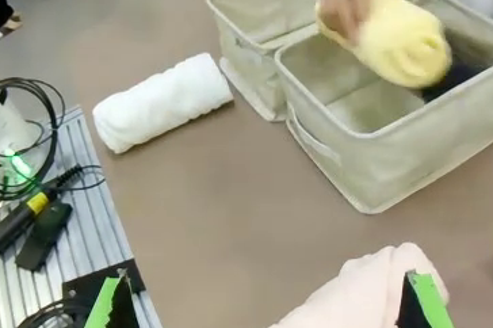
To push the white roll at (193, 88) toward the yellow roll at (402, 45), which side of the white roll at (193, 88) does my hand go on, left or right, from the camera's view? left
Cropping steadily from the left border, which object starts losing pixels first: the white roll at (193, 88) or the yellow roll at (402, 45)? the white roll
